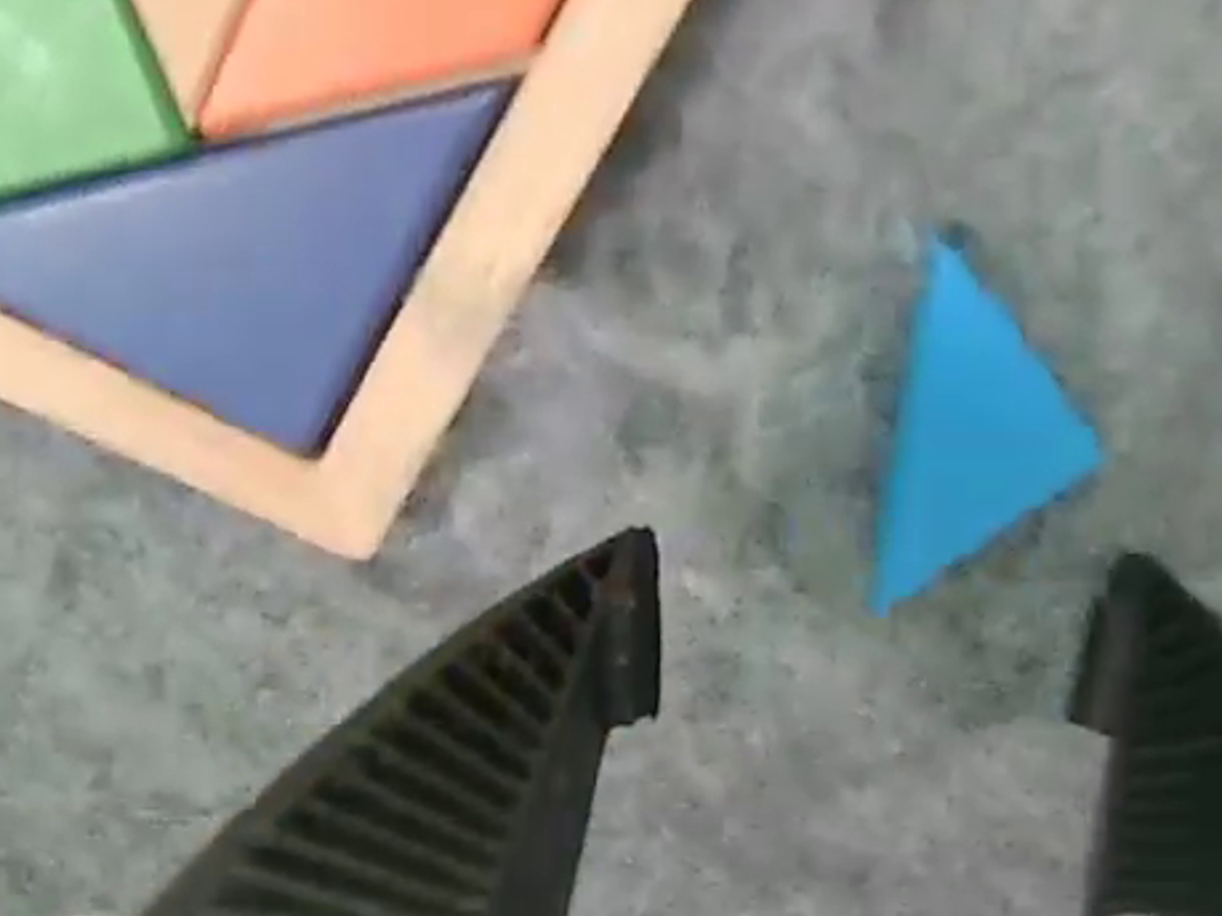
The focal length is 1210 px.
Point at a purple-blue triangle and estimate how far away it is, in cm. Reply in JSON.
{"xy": [235, 275], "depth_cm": 12.7}
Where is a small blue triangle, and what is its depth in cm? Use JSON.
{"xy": [994, 438], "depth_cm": 14.0}
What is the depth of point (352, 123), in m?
0.122
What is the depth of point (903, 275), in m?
0.139
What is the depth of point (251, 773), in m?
0.163
